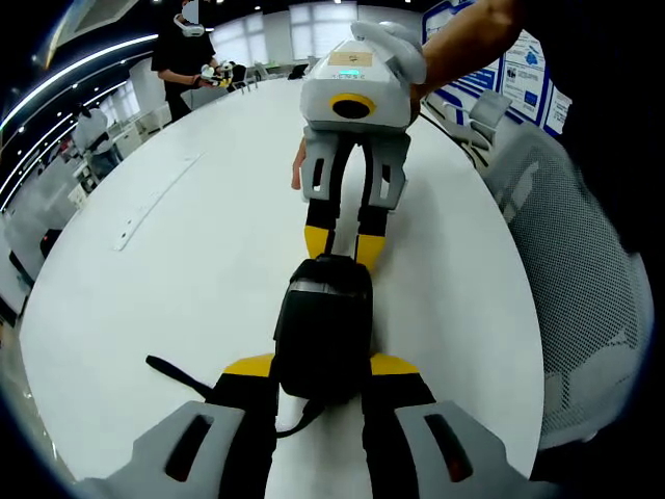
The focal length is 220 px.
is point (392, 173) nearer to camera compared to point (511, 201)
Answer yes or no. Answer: yes
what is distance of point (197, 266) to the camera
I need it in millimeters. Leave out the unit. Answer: 224
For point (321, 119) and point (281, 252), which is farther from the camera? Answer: point (281, 252)
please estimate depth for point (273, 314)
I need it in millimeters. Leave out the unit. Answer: 189
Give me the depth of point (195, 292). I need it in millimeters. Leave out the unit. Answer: 202
